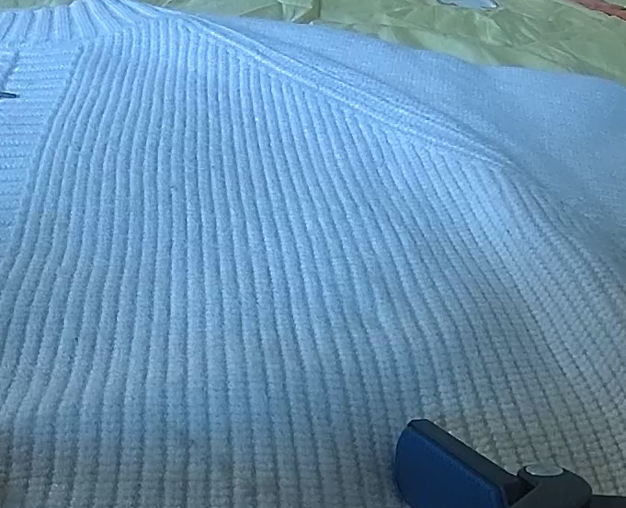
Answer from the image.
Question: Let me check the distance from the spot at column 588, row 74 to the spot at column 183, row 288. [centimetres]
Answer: 28.1

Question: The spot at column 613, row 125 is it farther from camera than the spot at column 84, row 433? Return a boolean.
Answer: True

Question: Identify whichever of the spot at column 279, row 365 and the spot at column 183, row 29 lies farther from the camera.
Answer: spot at column 183, row 29

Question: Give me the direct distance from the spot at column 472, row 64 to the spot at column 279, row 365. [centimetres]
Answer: 23.9

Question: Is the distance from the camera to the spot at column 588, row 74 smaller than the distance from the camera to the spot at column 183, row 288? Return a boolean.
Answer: False

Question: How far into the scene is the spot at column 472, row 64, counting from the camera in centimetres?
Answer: 34.3

